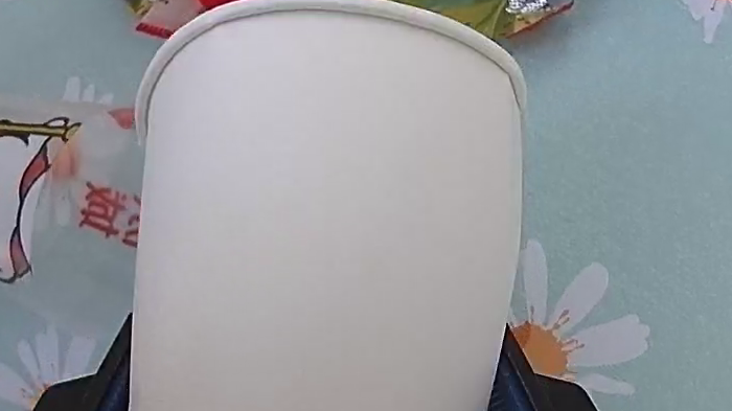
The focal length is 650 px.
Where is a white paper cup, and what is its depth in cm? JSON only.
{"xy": [334, 146], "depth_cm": 8.1}
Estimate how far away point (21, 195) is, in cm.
15.4
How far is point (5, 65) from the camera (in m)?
0.27
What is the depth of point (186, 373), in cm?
8.3
